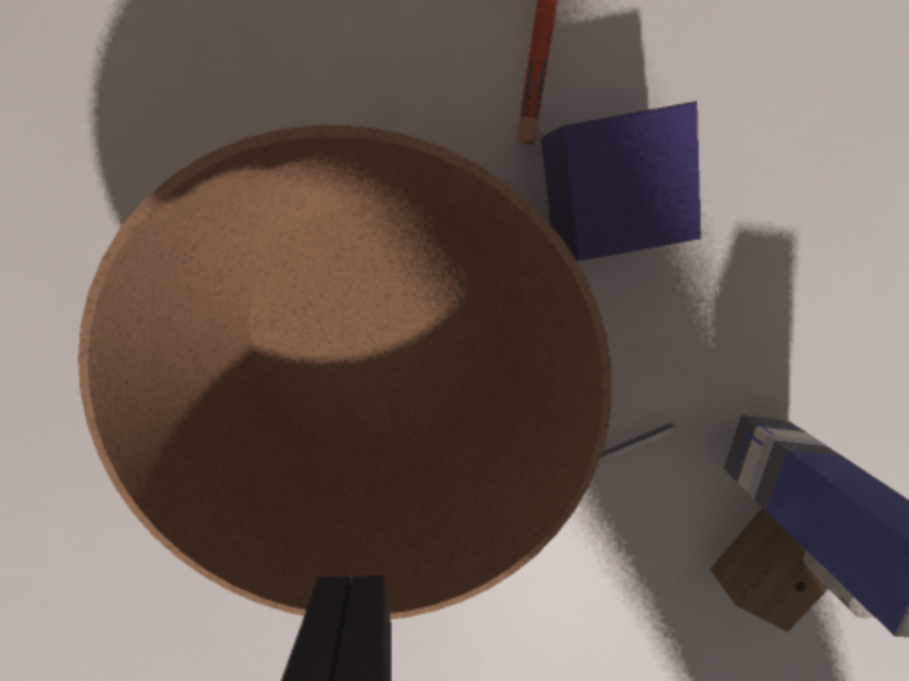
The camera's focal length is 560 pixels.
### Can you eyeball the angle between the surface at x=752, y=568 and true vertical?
1°

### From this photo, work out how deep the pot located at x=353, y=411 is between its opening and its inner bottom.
9.7 centimeters

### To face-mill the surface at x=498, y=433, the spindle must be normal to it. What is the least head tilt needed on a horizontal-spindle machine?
21°

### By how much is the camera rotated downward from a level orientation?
75°

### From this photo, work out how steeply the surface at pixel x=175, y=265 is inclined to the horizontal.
82°

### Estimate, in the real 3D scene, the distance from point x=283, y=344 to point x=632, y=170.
17.5 centimeters

